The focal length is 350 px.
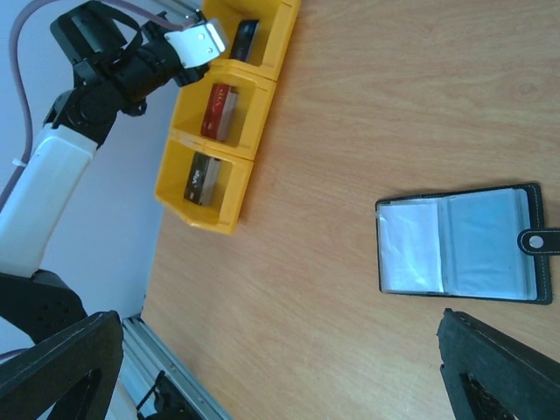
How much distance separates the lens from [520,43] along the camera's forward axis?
0.32 meters

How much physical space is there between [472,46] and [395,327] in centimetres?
30.4

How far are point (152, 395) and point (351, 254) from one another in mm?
541

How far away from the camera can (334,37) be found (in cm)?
46.8

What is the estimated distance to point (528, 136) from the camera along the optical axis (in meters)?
0.31

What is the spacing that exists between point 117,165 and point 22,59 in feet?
0.79

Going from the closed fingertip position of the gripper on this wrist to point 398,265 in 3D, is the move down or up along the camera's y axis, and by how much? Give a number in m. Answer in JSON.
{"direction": "down", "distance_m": 0.027}

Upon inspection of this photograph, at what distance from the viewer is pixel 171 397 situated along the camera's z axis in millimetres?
635

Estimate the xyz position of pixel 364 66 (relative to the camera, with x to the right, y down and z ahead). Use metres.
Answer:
(0.110, -0.178, 0.432)

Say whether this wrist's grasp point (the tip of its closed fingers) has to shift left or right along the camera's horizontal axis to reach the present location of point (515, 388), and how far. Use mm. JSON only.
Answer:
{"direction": "right", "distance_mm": 44}

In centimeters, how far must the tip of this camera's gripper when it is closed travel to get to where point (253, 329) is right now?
45.8

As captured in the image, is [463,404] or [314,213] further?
[314,213]

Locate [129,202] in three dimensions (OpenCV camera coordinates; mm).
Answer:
(-330, -11, 767)

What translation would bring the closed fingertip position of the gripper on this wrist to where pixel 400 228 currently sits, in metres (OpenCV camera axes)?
(0.129, -0.011, 0.268)

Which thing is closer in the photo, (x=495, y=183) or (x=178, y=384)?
(x=495, y=183)

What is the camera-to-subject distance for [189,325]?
2.109 feet

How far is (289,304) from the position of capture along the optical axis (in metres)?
0.48

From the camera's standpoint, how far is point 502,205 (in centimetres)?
30.5

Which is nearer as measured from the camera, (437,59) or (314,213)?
(437,59)

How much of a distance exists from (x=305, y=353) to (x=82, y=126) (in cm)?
40.0

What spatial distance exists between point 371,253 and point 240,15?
47.8 cm

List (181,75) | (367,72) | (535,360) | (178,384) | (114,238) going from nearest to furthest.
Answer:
1. (535,360)
2. (367,72)
3. (181,75)
4. (178,384)
5. (114,238)

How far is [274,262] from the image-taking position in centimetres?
50.8

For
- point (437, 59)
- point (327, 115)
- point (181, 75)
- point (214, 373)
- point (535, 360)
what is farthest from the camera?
point (214, 373)

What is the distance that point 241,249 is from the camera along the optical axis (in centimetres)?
55.9

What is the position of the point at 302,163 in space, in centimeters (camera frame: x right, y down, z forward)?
(3.5, -6.2, 48.8)

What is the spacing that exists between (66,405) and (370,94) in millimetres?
422
